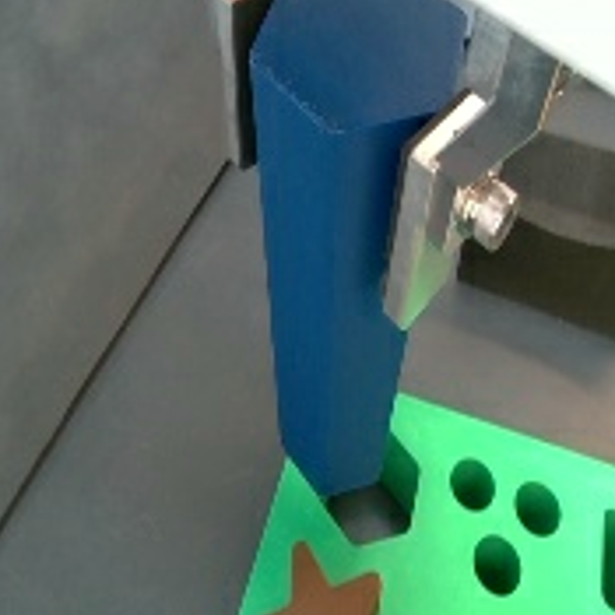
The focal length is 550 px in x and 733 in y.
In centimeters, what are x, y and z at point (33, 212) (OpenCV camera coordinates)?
(-18.4, -4.8, 36.4)

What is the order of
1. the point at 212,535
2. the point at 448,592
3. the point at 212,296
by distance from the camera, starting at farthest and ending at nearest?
the point at 212,296 > the point at 212,535 > the point at 448,592

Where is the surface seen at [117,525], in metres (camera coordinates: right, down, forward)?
(-0.115, 0.099, 0.328)

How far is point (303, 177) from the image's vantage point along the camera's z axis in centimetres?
12.7

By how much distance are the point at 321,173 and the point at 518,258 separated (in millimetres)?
288

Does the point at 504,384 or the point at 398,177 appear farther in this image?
the point at 504,384

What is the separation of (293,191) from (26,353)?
283 mm

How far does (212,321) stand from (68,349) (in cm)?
9.9

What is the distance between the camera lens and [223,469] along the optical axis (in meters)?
0.343

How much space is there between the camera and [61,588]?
31.1 cm

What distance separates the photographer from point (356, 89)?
11.9cm

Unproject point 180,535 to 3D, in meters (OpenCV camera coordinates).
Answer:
(-0.075, 0.102, 0.324)

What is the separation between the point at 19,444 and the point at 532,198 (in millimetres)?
391

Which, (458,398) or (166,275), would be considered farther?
(166,275)

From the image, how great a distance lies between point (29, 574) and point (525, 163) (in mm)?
407

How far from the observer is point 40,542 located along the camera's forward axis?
325 millimetres

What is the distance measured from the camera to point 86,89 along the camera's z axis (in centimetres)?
40.0

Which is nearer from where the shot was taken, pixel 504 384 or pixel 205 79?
pixel 504 384

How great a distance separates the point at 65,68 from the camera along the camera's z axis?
1.286 ft

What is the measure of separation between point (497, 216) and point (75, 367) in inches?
13.01

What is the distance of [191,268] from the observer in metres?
0.426

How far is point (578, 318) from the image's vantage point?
1.240 feet

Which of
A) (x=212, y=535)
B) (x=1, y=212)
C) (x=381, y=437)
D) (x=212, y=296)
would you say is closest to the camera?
(x=381, y=437)
